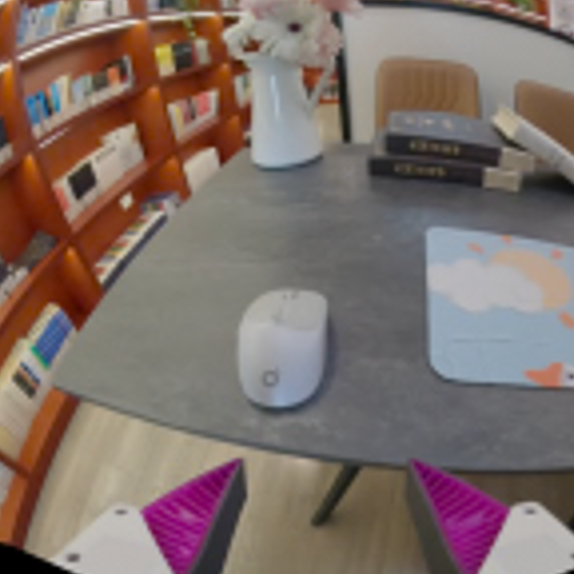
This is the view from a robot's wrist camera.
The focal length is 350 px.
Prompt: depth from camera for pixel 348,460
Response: That's 20.1cm.

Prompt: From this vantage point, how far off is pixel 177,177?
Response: Close to 186.5cm.

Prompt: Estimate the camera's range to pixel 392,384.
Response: It's about 23.4cm away.

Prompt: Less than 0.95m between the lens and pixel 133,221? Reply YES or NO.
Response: NO

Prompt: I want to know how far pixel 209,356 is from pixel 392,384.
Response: About 15.0cm apart.

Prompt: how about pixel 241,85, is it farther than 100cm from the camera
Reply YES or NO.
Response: YES

